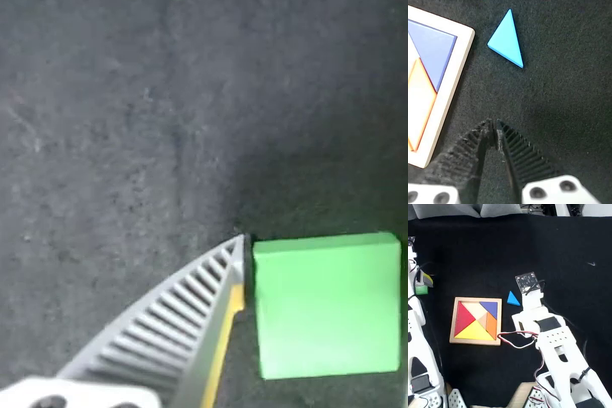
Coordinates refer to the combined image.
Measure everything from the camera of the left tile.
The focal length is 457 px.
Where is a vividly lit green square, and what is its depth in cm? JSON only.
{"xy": [327, 305], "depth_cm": 12.7}
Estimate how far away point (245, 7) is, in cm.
11.6
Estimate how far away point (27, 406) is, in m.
0.069
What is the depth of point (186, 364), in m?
0.084
